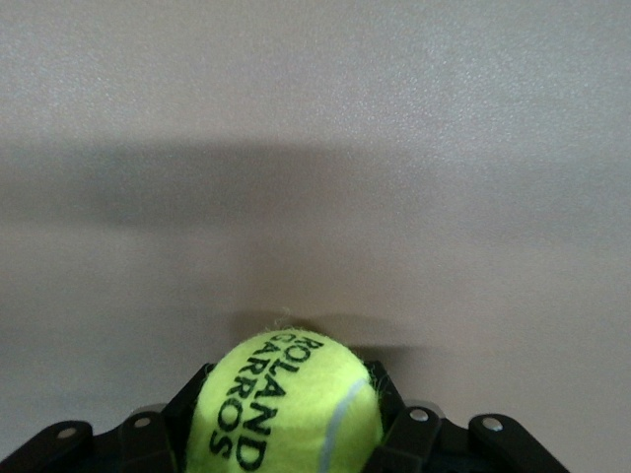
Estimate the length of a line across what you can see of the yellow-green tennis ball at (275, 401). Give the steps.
Real size ≈ 5.1 cm
Endpoints: (198, 401), (378, 401)
Apparent size = 378 - 198 = 180 px
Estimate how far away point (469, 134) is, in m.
0.13
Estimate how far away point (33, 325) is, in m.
0.16
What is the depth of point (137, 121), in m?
0.14
